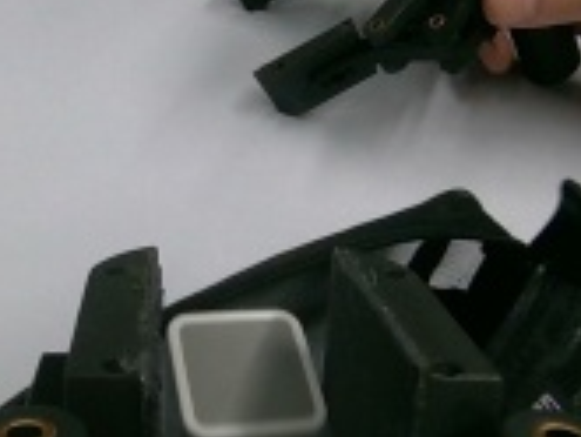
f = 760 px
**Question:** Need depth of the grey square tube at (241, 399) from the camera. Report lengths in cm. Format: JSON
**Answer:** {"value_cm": 8.8}

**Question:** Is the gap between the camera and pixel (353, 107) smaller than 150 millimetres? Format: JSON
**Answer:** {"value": false}

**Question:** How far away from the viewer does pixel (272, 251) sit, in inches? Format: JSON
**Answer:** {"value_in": 9.8}

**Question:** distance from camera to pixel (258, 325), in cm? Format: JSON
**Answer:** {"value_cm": 9.3}

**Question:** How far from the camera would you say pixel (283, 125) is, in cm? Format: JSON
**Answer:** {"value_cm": 29.7}

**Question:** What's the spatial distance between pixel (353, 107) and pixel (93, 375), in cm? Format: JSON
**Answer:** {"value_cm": 25.6}

